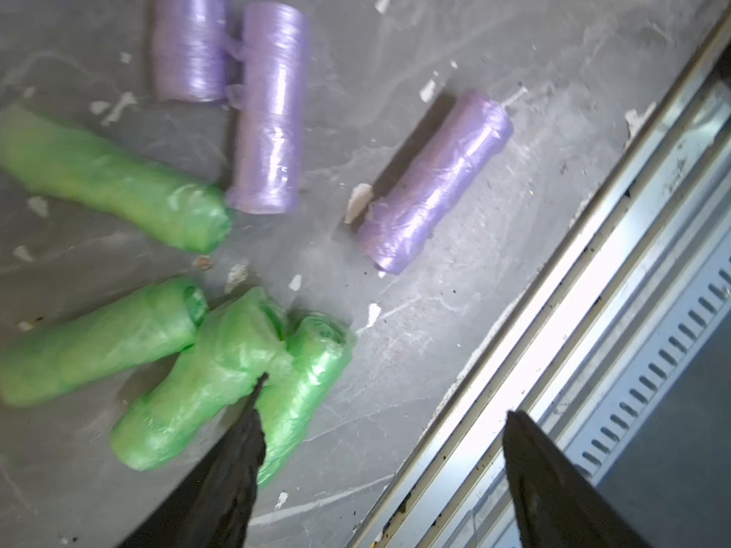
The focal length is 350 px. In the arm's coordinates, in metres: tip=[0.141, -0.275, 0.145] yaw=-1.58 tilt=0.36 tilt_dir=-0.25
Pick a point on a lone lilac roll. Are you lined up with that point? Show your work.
Lone lilac roll: pixel (433, 182)
Spot straight below the gripper: (359, 288)
Gap right in the image: about 0.039 m
Gap up in the image: about 0.063 m
Image right, in the arm's axes = (cos(yaw), sin(yaw)) = (cos(-1.58), sin(-1.58)) = (-0.009, -1.000)
Image up, in the arm's axes = (-sin(yaw), cos(yaw)) = (1.000, -0.009)
Move = gap right * image right + gap up * image up = 0.039 * (-0.009, -1.000) + 0.063 * (1.000, -0.009) = (0.063, -0.040) m
Target = tip + move = (0.141, -0.275) + (0.063, -0.040) = (0.204, -0.315) m
Distance to move = sqrt(0.063^2 + (-0.040)^2) = 0.075 m
Lined up (within 0.02 m)? 0.075 >= 0.02, so no
